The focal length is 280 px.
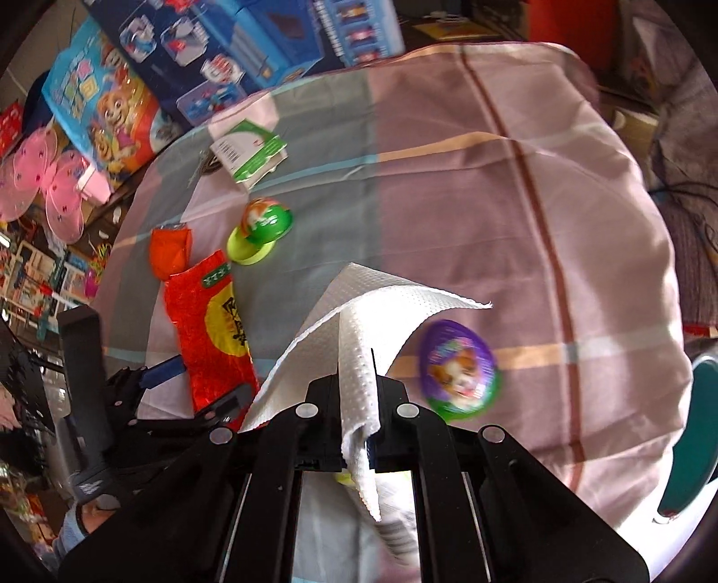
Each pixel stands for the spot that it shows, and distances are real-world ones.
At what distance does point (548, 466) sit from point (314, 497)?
16.9cm

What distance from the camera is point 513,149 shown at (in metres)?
0.203

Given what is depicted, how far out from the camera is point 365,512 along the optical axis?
0.497ft

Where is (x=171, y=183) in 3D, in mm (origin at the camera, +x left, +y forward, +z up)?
(353, 415, 203)

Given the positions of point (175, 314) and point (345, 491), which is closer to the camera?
point (345, 491)

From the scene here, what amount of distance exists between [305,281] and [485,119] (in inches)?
10.22

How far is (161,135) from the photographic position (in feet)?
1.484

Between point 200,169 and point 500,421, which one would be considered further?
point 200,169

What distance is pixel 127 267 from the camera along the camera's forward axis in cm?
36.2

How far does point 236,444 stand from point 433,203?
0.228 m

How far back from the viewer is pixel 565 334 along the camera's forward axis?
15.6 cm

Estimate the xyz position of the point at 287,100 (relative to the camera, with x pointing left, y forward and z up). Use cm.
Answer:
(10.4, 34.5, 29.2)

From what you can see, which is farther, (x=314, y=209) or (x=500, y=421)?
(x=314, y=209)

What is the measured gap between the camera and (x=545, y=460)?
0.122 metres

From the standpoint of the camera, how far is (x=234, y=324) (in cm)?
23.1

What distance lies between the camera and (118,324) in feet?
1.039

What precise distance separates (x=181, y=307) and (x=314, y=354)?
203 mm
